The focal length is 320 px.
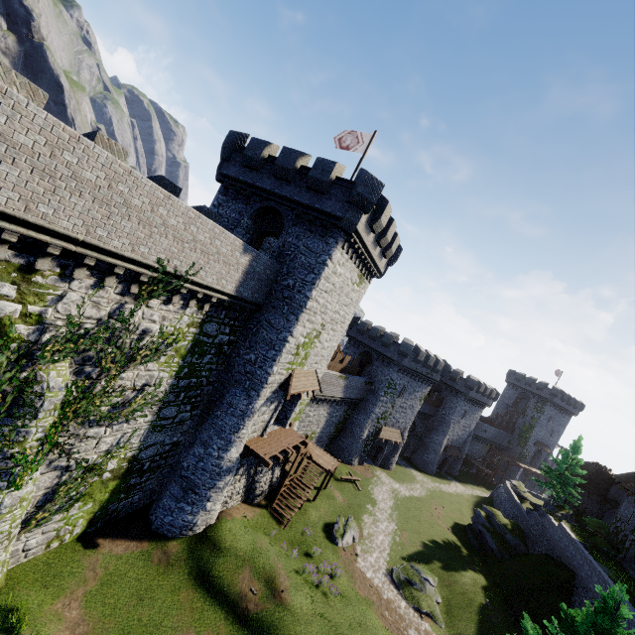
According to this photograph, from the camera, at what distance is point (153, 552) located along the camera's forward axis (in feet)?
54.2

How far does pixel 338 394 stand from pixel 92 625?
85.0 ft

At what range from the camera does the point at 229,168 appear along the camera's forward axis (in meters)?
21.0

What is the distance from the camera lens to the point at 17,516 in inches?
432

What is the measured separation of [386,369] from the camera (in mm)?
40719

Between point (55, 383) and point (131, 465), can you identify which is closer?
point (55, 383)

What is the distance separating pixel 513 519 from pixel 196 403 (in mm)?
43459

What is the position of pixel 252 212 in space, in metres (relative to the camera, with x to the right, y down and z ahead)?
(-4.16, -6.71, 20.34)

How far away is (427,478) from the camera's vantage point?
4925cm

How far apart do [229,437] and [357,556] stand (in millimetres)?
15700

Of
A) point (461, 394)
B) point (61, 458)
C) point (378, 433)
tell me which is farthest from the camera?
point (461, 394)

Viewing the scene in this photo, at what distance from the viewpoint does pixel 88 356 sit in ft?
38.3

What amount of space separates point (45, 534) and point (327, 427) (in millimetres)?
27979

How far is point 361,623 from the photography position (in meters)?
18.5

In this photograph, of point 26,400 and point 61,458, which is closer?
point 26,400

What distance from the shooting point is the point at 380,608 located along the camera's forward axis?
68.9 feet

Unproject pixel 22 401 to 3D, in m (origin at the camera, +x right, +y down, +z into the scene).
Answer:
(-9.36, 2.66, 10.07)

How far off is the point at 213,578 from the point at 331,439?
24654 mm

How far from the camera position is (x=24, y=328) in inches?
375

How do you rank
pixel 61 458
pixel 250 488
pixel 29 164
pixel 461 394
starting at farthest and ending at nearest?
1. pixel 461 394
2. pixel 250 488
3. pixel 61 458
4. pixel 29 164

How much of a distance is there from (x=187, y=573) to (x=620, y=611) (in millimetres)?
18120

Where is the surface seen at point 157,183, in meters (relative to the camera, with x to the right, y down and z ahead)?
(-7.50, -6.30, 14.87)
